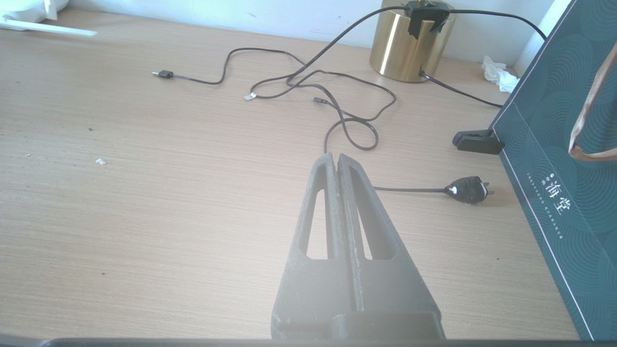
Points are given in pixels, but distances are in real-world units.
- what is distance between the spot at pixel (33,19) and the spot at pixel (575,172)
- 80.7 cm
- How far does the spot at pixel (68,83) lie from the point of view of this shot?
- 44.5 cm
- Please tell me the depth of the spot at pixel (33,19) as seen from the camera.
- 52.3 cm
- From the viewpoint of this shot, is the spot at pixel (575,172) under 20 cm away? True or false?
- false
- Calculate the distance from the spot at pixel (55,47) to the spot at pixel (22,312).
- 45.4 cm
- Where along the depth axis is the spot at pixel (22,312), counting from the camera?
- 24.3 cm
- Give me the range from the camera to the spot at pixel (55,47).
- 50.5 cm
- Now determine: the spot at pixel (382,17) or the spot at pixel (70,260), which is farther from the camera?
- the spot at pixel (382,17)
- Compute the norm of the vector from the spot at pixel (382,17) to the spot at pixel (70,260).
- 51.7 cm
